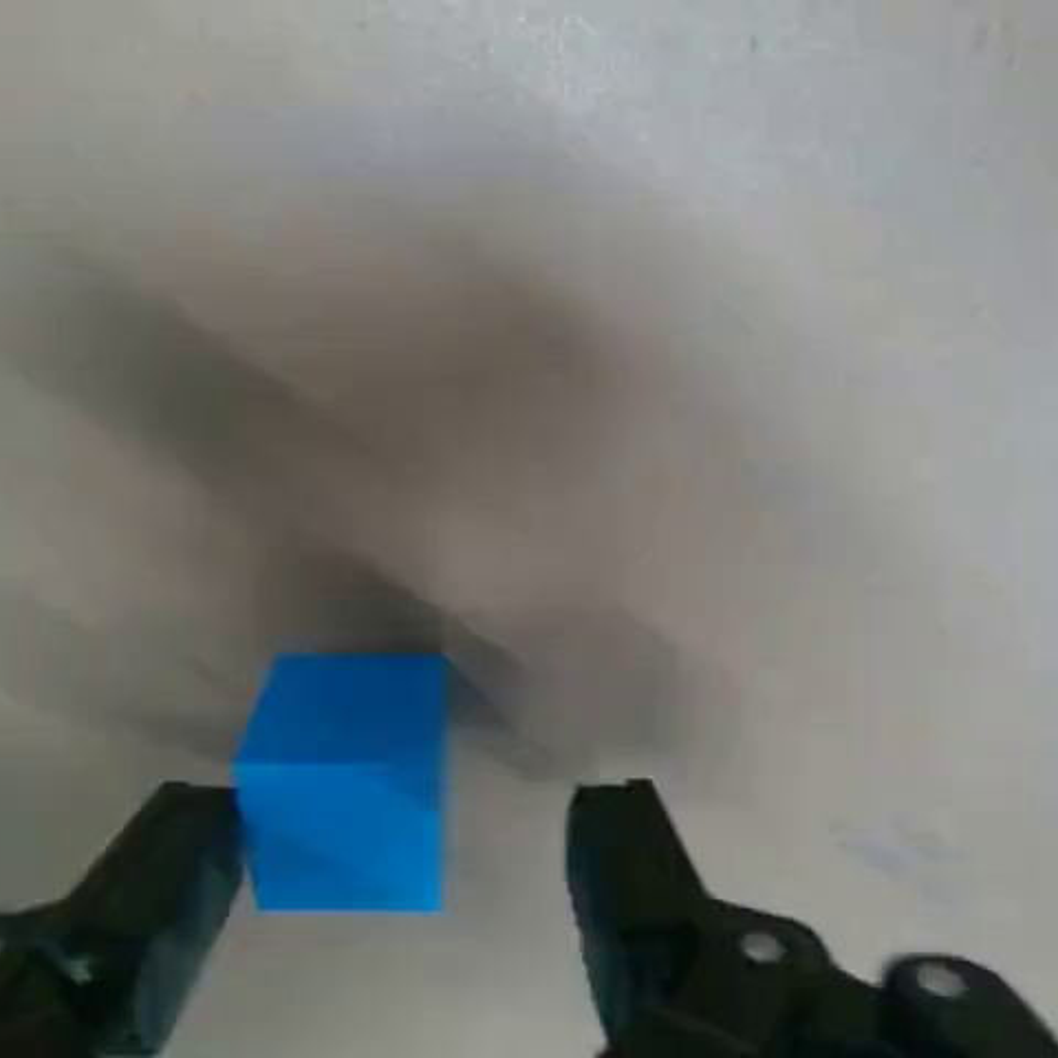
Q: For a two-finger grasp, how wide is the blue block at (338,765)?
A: about 1.3 inches
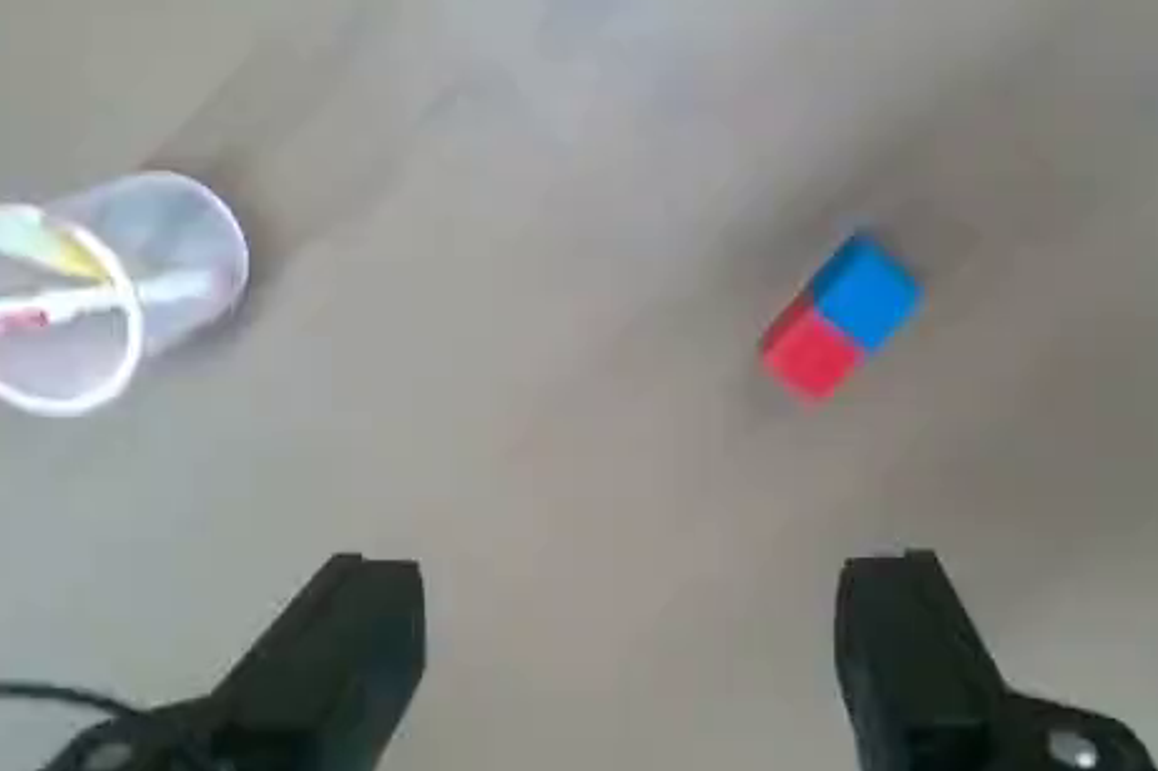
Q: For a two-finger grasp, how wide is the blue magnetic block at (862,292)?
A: about 1.7 inches
